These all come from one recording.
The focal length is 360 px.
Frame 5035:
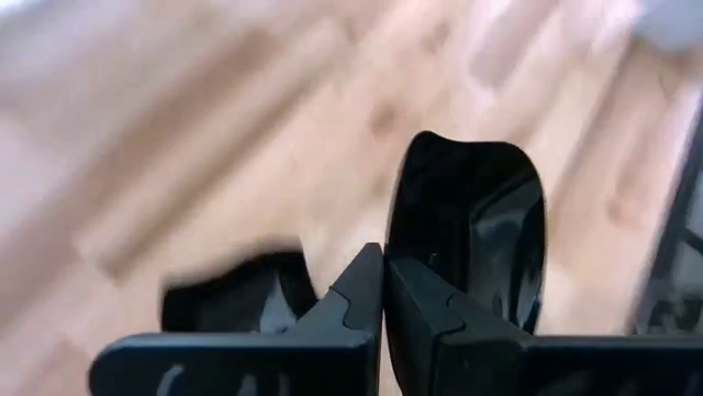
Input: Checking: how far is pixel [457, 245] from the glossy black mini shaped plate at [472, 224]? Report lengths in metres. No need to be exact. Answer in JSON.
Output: {"value_m": 0.01}
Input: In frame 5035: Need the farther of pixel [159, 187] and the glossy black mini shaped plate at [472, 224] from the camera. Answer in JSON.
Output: {"value": "pixel [159, 187]"}
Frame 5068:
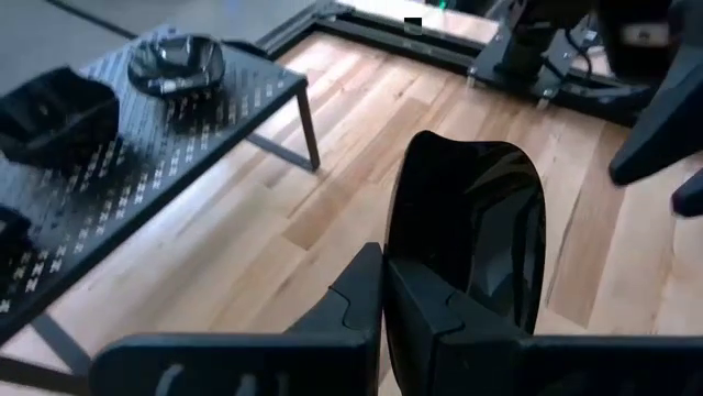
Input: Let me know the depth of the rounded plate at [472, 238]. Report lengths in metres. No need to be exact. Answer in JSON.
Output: {"value_m": 0.14}
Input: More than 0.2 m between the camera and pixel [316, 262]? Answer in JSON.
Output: {"value": true}
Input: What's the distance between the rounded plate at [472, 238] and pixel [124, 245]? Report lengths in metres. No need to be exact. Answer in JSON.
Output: {"value_m": 0.40}
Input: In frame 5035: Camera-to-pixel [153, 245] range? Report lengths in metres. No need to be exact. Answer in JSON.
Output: {"value_m": 0.24}
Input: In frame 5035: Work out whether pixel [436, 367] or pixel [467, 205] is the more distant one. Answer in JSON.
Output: {"value": "pixel [467, 205]"}
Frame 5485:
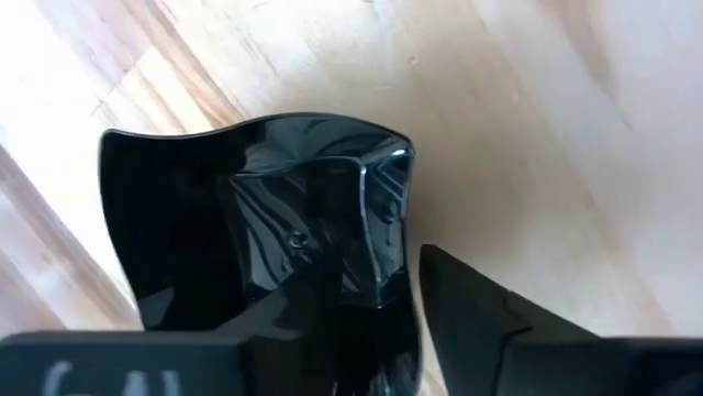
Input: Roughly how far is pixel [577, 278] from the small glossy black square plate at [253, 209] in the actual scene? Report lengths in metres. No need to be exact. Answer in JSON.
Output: {"value_m": 0.11}
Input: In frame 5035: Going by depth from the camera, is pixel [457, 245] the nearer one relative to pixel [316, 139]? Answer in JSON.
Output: {"value": true}
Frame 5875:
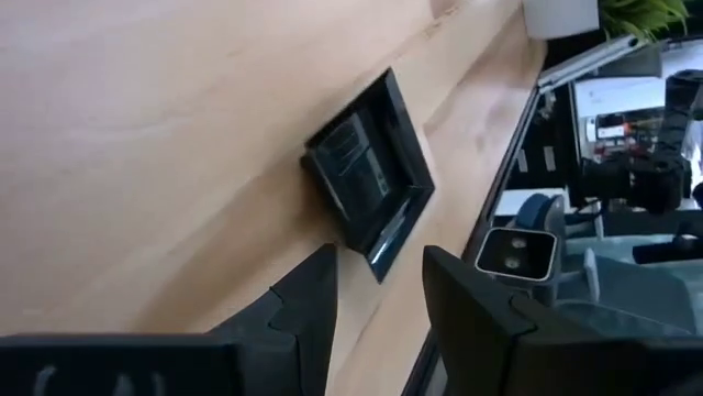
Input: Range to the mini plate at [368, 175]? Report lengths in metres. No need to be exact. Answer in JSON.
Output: {"value_m": 0.15}
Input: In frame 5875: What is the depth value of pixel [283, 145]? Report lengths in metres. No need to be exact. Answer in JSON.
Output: {"value_m": 0.12}
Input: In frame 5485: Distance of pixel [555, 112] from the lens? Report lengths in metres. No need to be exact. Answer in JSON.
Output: {"value_m": 0.10}
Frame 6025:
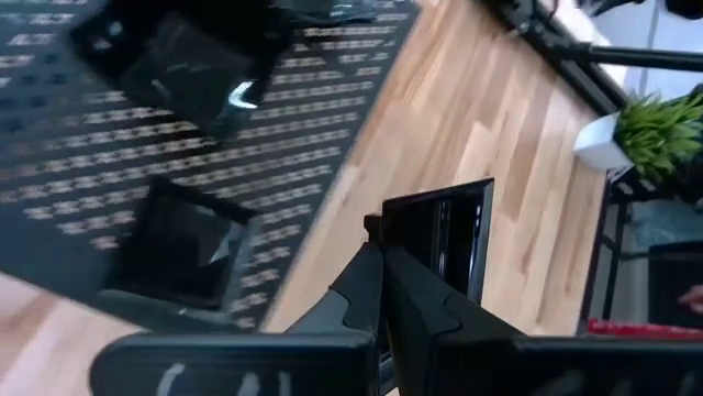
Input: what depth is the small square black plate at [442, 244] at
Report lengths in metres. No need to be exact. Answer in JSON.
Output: {"value_m": 0.13}
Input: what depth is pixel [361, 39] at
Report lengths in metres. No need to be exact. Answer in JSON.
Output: {"value_m": 0.28}
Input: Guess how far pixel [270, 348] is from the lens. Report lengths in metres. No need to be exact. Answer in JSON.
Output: {"value_m": 0.03}
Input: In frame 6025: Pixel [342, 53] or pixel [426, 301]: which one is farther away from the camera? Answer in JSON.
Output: {"value": "pixel [342, 53]"}
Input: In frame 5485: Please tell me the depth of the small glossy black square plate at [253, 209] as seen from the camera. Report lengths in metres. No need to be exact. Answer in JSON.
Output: {"value_m": 0.12}
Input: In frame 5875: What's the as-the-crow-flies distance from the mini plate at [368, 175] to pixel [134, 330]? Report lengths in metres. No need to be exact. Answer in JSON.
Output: {"value_m": 0.10}
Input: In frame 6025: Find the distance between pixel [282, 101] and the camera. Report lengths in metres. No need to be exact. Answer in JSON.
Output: {"value_m": 0.24}
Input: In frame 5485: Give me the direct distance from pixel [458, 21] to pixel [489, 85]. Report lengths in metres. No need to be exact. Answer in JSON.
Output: {"value_m": 0.02}
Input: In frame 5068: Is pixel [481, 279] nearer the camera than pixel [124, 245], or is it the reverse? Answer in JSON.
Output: {"value": "pixel [481, 279]"}
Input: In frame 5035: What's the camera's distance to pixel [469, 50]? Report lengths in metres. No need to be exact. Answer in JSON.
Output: {"value_m": 0.36}
